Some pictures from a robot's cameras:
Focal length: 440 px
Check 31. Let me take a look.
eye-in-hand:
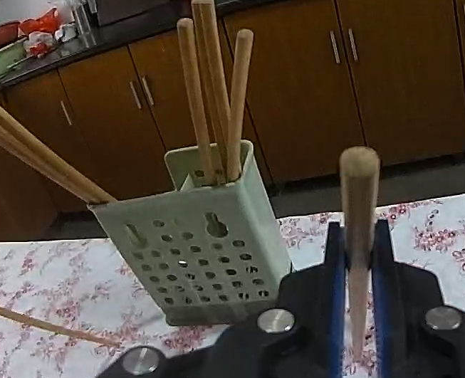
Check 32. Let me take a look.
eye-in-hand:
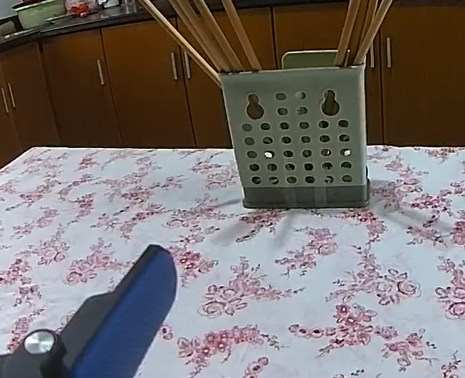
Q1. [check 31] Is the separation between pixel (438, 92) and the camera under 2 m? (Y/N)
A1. Y

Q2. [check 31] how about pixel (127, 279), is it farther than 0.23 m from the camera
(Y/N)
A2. Y

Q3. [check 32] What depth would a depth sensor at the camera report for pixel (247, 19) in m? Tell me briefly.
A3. Looks like 1.49 m.

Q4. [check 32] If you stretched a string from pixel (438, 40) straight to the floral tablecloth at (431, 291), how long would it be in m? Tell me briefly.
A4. approx 1.28 m

